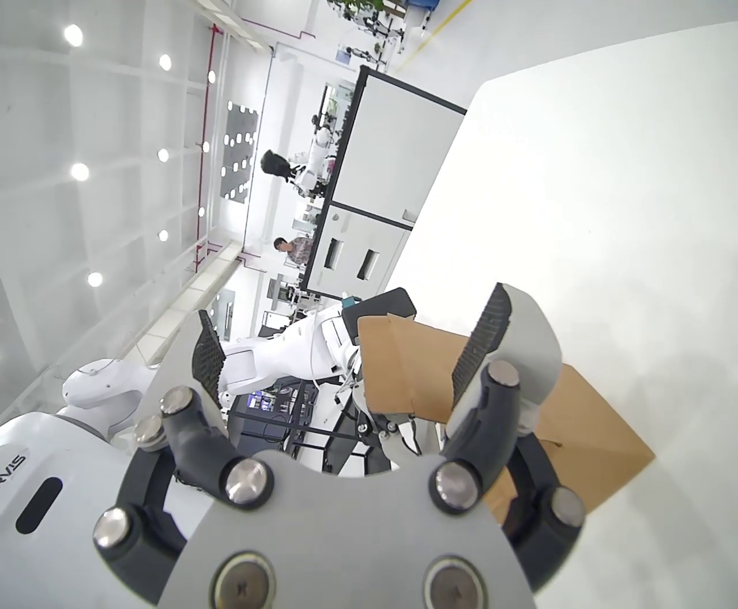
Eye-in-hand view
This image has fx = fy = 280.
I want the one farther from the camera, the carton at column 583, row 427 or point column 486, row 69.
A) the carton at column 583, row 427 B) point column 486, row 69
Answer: B
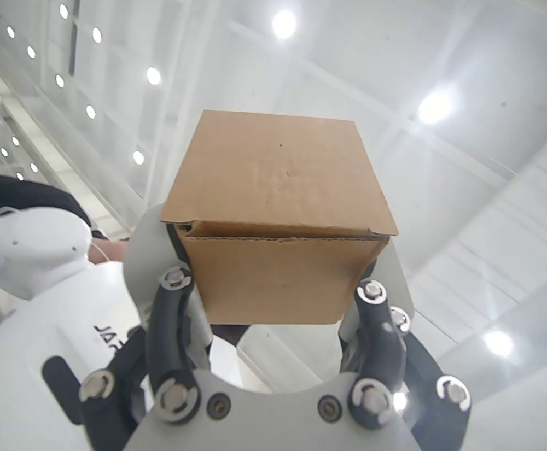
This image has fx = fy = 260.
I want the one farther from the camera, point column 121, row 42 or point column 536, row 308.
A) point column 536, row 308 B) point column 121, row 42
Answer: B
